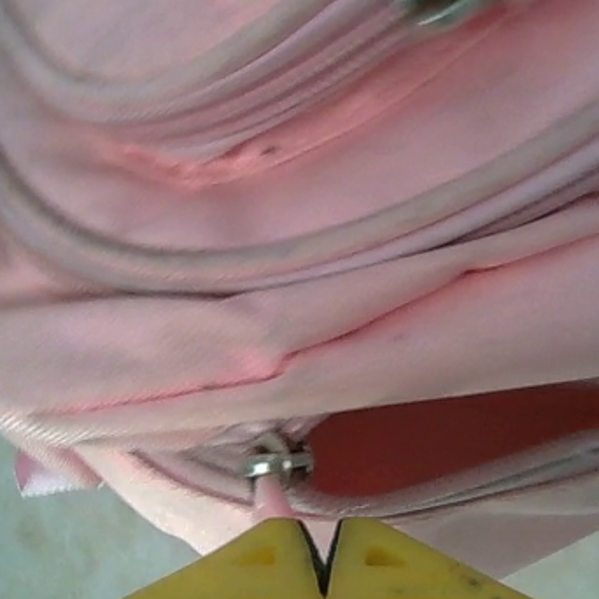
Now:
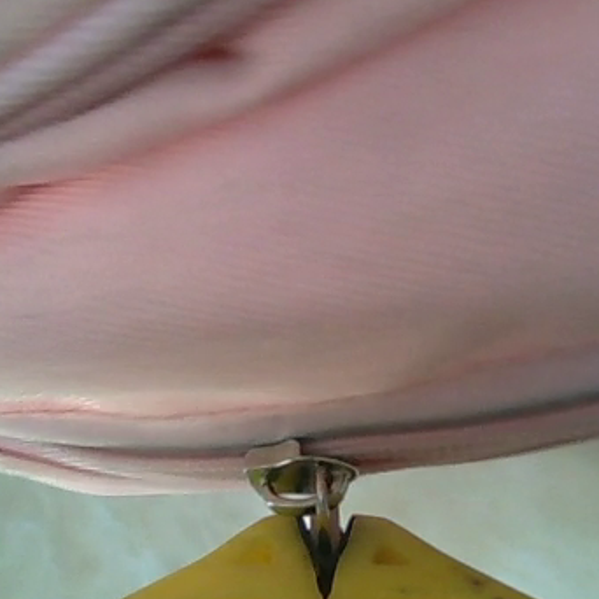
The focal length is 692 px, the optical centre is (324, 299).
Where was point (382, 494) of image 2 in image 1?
out of view
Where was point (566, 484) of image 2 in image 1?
out of view
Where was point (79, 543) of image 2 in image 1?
out of view
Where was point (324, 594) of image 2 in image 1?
on the gripper
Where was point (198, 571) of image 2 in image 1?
on the gripper
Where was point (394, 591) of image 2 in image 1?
on the gripper
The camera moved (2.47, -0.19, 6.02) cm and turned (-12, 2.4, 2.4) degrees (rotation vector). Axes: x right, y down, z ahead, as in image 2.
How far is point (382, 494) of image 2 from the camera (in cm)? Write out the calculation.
In image 1: out of view, so can't triangulate
Depth ≈ 17.8 cm
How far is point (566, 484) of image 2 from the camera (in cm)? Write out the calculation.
In image 1: out of view, so can't triangulate
Depth ≈ 15.6 cm
